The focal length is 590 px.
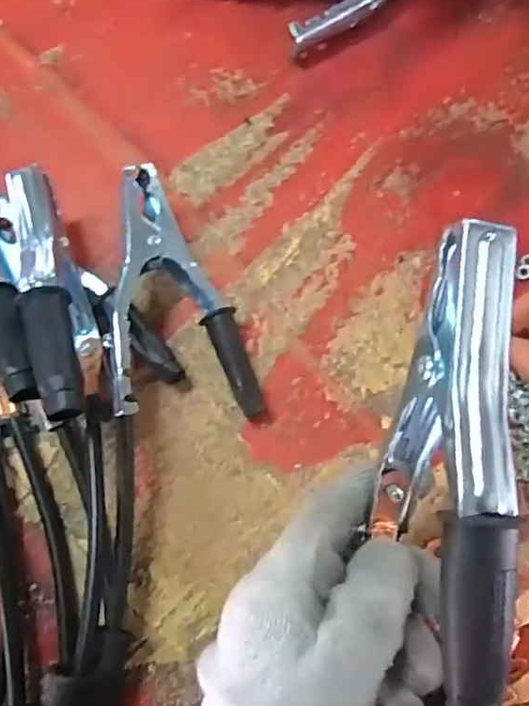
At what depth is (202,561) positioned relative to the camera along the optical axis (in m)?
0.31

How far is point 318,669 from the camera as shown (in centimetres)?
18.4

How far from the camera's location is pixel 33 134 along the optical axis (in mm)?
376

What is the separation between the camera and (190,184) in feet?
1.22

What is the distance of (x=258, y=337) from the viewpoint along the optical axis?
346mm

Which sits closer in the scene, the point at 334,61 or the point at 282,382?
the point at 282,382

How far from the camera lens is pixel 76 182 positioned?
369 mm

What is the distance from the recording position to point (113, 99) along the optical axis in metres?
0.39

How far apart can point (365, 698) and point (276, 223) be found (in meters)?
0.27

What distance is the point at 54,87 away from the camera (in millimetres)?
389

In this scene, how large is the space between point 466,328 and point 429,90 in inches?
10.76

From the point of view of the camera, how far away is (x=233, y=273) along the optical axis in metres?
0.36

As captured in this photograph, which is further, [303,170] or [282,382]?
[303,170]

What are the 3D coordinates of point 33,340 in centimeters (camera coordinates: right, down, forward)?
(-10.3, -0.4, 26.0)

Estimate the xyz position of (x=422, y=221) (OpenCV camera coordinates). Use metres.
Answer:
(0.095, -0.076, 0.372)

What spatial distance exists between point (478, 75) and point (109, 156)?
0.24 m

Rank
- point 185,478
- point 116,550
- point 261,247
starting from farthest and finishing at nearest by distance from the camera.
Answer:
point 261,247 > point 185,478 > point 116,550

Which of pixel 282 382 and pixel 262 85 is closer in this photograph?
pixel 282 382

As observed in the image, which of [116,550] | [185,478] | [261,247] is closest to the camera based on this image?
[116,550]

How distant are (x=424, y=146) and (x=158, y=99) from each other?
0.548ft

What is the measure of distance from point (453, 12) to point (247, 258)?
8.25 inches

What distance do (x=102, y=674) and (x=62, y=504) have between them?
3.75 inches

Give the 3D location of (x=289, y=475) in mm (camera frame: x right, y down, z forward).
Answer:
(14, 71, 327)
